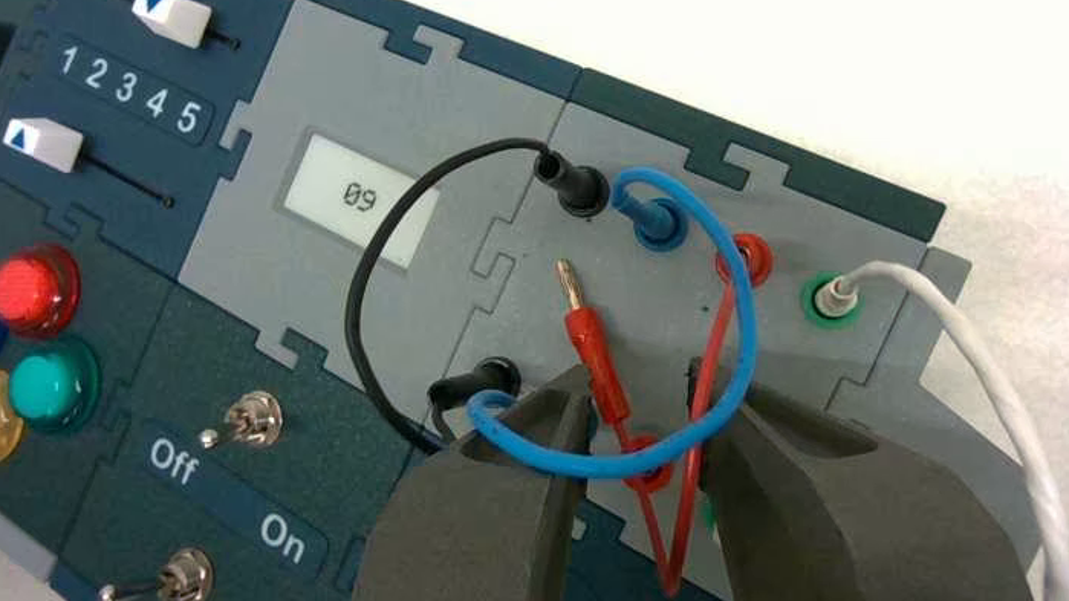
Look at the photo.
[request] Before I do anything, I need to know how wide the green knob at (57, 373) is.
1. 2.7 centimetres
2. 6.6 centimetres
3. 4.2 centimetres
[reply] 1.
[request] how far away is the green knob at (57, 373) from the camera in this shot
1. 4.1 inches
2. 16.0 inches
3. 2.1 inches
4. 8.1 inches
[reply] 4.
